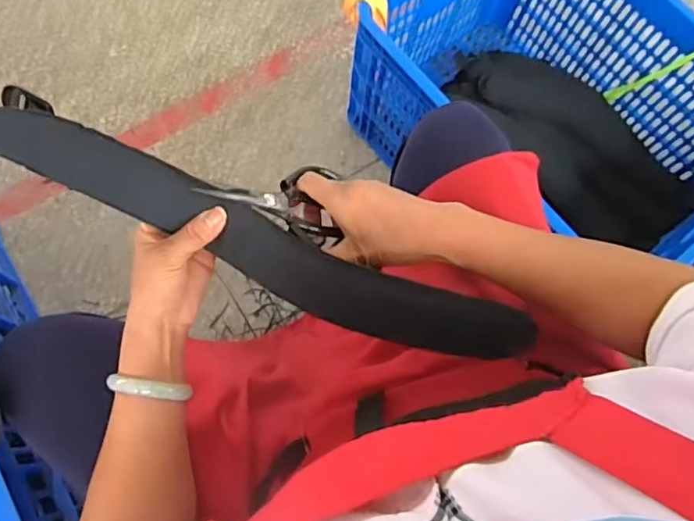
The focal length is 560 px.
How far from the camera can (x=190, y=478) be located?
47.4 cm

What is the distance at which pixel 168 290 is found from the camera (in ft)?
1.467

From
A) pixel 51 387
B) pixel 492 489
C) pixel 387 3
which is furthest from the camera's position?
pixel 387 3

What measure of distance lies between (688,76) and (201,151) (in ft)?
2.777

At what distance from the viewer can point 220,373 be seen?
23.27 inches

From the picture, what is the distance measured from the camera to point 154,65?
3.687 feet

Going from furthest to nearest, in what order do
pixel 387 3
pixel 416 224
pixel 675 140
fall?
pixel 675 140 > pixel 387 3 > pixel 416 224

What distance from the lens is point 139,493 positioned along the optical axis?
0.426 m

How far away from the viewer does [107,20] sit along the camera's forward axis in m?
1.142

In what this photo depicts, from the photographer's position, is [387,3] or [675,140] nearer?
[387,3]

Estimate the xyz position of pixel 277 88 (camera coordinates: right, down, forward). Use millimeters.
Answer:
(-141, -345, 1127)

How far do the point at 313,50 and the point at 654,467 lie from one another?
105.4cm

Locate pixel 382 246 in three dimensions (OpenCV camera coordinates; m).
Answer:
(0.028, -0.011, 0.458)

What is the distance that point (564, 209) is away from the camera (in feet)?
3.454

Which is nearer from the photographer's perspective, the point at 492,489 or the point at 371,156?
the point at 492,489

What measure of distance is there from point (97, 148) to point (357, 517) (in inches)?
11.84

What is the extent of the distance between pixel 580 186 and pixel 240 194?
0.807 metres

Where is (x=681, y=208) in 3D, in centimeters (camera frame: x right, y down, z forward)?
(60.8, -9.4, 105.9)

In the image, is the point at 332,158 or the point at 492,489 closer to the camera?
the point at 492,489

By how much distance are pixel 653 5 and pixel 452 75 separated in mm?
368

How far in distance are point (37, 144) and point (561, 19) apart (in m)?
0.979

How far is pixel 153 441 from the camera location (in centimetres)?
43.9

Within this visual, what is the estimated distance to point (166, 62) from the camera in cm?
112.6
